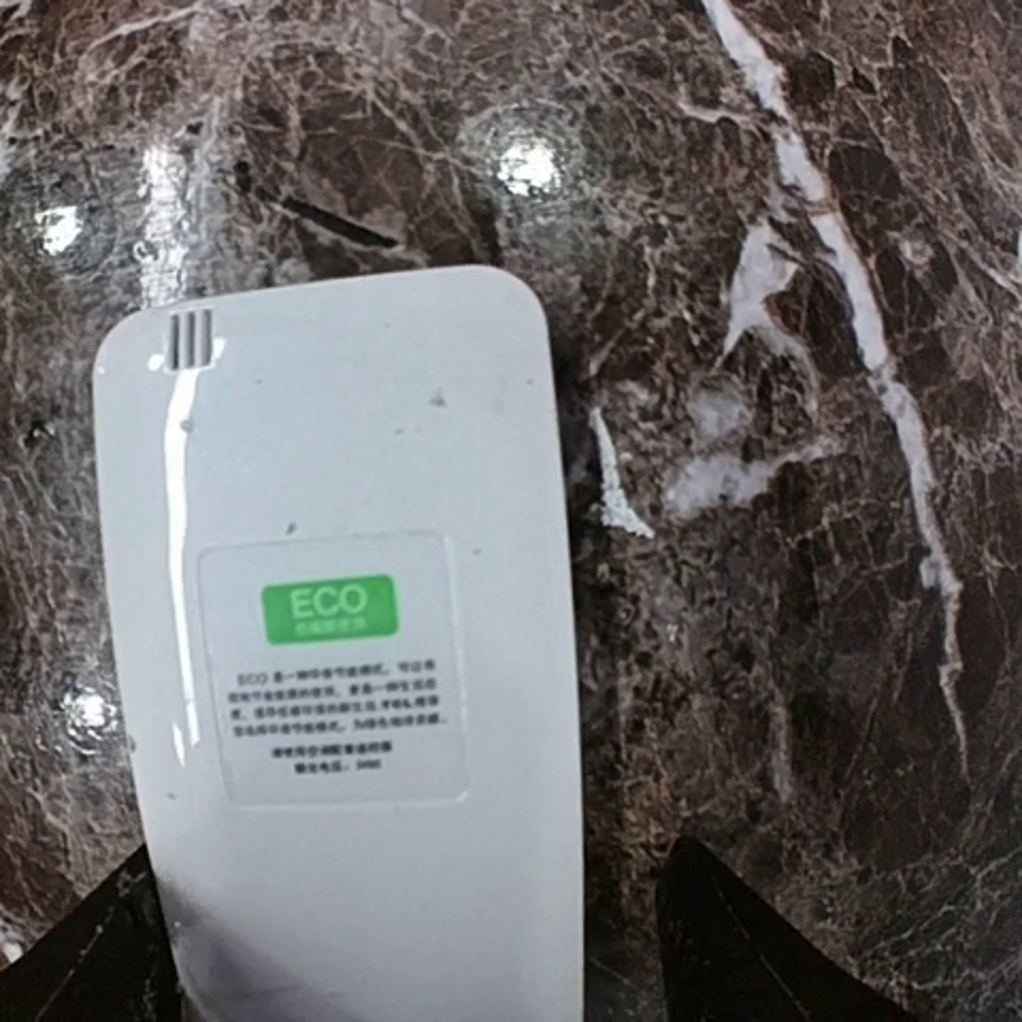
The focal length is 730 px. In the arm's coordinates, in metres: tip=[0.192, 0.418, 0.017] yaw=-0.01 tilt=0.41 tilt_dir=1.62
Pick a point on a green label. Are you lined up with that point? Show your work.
Green label: pixel (339, 607)
Spot straight below the gripper: (419, 883)
Error right in the image ≈ -0.008 m
Error up in the image ≈ 0.042 m
Image right, in the arm's axes = (cos(yaw), sin(yaw)) = (cos(-0.01), sin(-0.01)) = (1.000, -0.010)
Image up, in the arm's axes = (-sin(yaw), cos(yaw)) = (0.010, 1.000)
Move = error right * image right + error up * image up = -0.008 * (1.000, -0.010) + 0.042 * (0.010, 1.000) = (-0.008, 0.042) m
Goal = tip + move = (0.192, 0.418) + (-0.008, 0.042) = (0.184, 0.460) m
Distance to move = sqrt((-0.008)^2 + 0.042^2) = 0.043 m
Lined up (within 0.02 m)? 0.043 >= 0.02, so no
